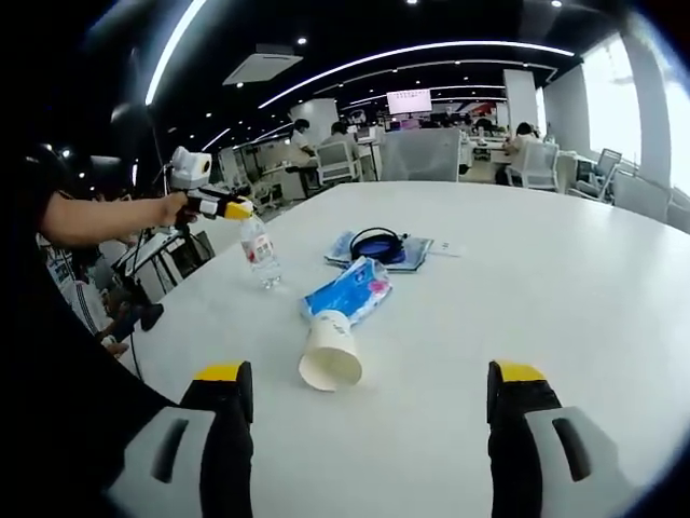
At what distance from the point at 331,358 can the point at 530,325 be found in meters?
0.279

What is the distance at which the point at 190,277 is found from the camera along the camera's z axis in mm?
602

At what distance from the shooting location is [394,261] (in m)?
0.448

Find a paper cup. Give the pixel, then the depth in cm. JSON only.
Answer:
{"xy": [330, 353], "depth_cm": 22.2}

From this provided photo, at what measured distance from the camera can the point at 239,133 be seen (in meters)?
4.494

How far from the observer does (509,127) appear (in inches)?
142.19

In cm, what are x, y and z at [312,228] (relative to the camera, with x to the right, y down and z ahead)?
(-16.6, -11.5, 72.1)

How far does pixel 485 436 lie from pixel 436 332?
0.161 meters

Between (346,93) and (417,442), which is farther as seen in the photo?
(346,93)

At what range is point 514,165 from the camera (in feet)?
6.228

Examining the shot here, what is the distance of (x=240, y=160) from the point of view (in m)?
4.700

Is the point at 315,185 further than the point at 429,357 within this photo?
Yes

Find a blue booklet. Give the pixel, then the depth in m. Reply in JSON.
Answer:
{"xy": [411, 253], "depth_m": 0.450}

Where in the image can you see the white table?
(561, 281)

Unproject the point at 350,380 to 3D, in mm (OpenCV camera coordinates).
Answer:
(-15, 137, 243)

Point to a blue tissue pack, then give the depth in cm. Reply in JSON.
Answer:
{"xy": [350, 290], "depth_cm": 36.3}

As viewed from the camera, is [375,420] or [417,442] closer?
[417,442]

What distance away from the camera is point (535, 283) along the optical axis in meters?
0.321

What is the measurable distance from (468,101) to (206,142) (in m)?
6.721

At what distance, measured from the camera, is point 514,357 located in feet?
0.741

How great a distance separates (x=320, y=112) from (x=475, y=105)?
3.895 metres
